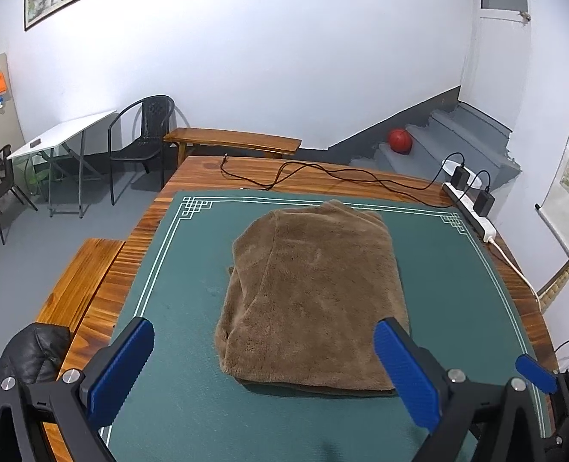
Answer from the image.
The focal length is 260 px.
Q: how far the spot at <431, 328> from the spot at <244, 121>
(A) 297 centimetres
(B) 190 centimetres
(C) 465 centimetres
(D) 727 centimetres
A: B
Q: how far the spot at <294, 448> from the spot at <71, 166>
(A) 296 centimetres
(B) 464 centimetres
A: A
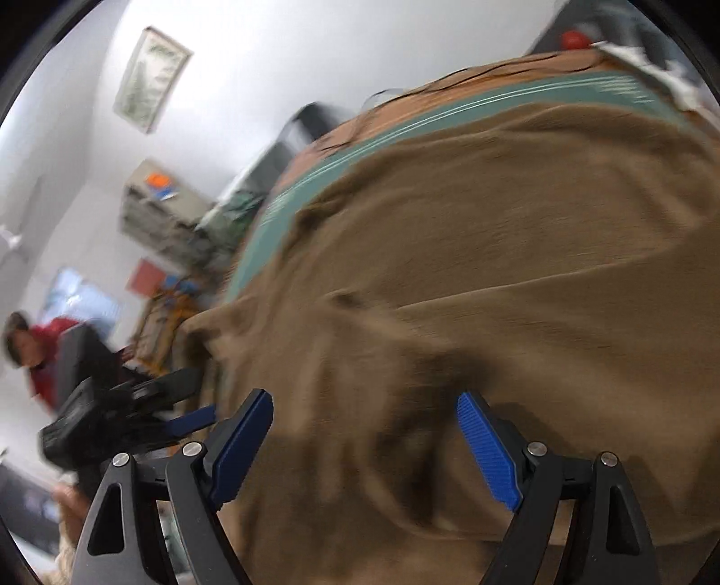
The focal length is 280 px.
Q: how far the spot at <304, 501> from the spot at <381, 86>
(A) 143 centimetres
(B) 206 centimetres
(C) 69 centimetres
(D) 99 centimetres
A: B
Q: how far the spot at <226, 343> from the spot at <431, 148>
(A) 18 centimetres
(B) 70 centimetres
(C) 36 centimetres
A: C
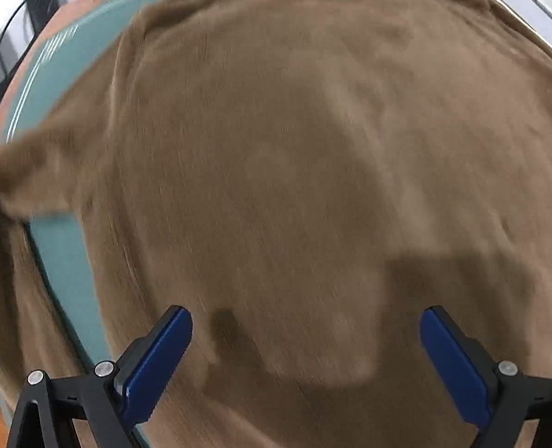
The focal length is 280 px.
Q: how far the spot at <239, 169> from the spot at <372, 110>
(A) 3 centimetres
(B) 10 centimetres
(C) 1 centimetre
(D) 5 centimetres
A: B
Q: how far the spot at <241, 156> from the spot at <453, 163>
(A) 14 centimetres
(B) 7 centimetres
A: A
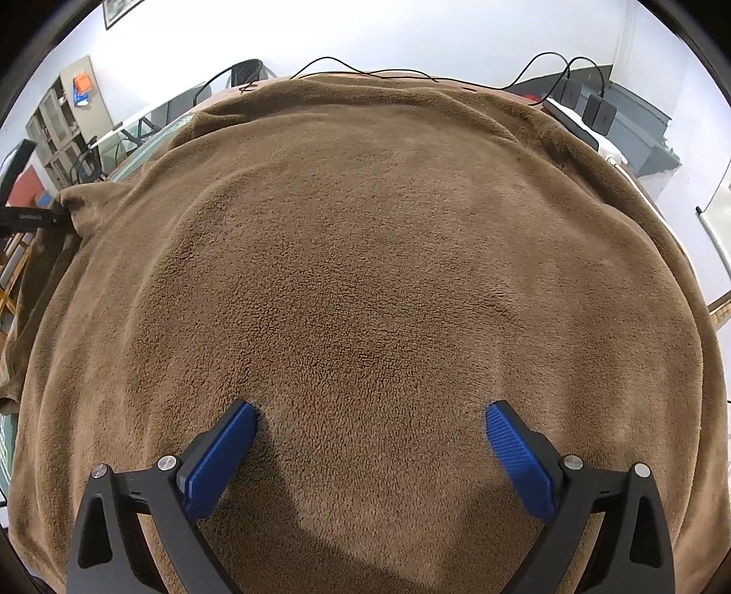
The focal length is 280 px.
Q: how far the spot at <573, 133> from the spot at <309, 438>
(A) 33 centimetres
(B) 57 centimetres
(C) 169 centimetres
(D) 98 centimetres
A: B
Q: how far the spot at <293, 212> from the spot at <238, 506>
(A) 16 centimetres
(B) 8 centimetres
A: A
